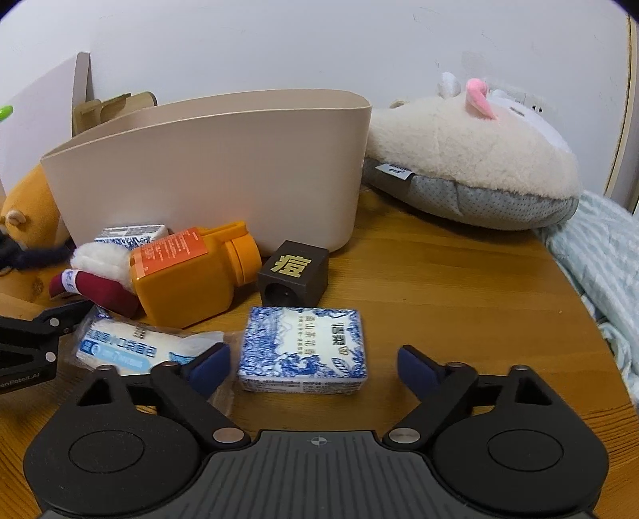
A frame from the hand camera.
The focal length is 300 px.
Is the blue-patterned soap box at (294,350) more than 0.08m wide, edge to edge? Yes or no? No.
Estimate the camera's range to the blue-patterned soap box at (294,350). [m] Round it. 0.13m.
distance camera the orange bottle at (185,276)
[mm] 154mm.
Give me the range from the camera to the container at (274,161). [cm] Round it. 17cm.
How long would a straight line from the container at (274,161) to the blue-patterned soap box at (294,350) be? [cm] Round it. 11cm.
